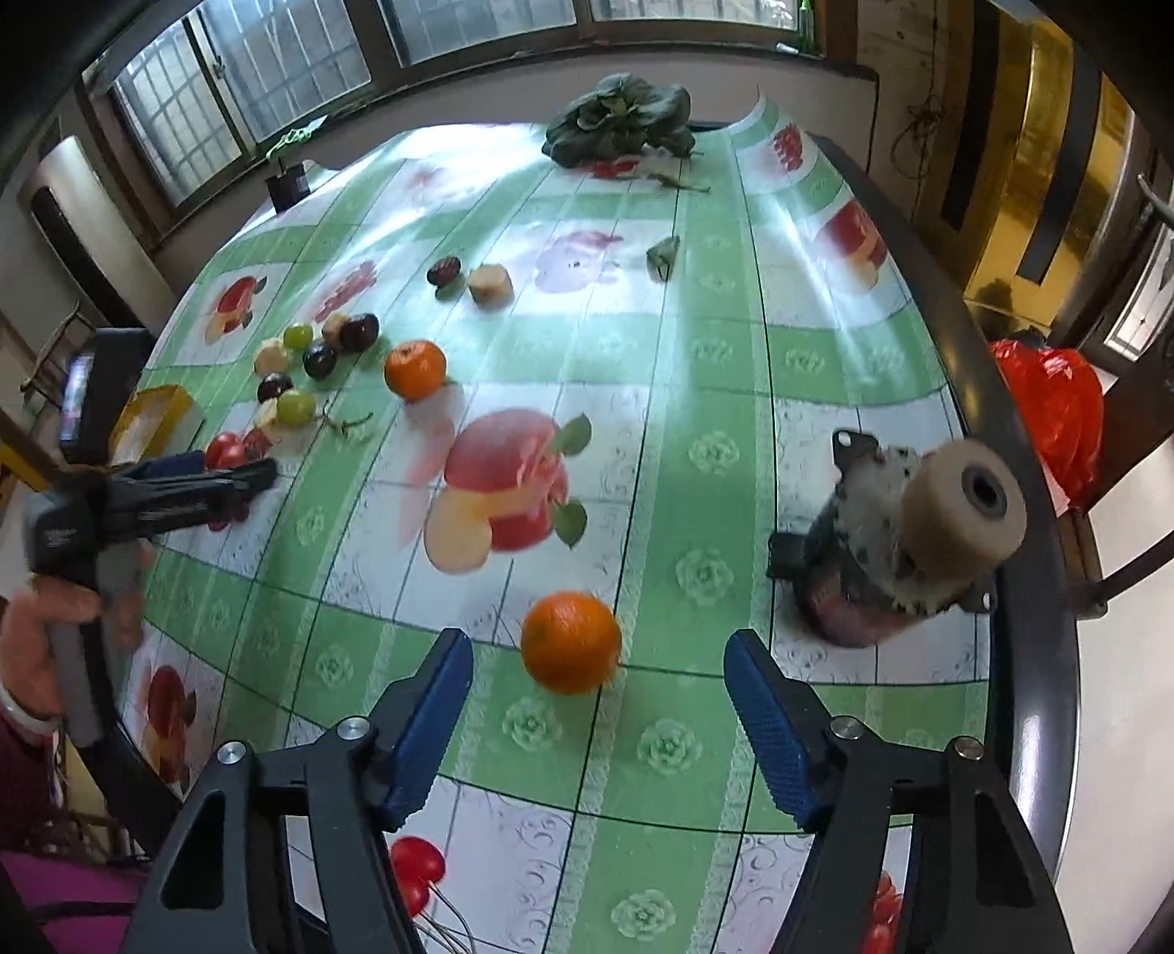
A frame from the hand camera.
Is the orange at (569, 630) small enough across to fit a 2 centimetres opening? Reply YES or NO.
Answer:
NO.
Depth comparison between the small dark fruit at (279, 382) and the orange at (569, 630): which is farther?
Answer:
The small dark fruit.
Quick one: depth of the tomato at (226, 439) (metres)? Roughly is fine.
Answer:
0.23 metres.
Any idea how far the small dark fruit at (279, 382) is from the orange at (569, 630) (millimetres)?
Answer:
277 millimetres.
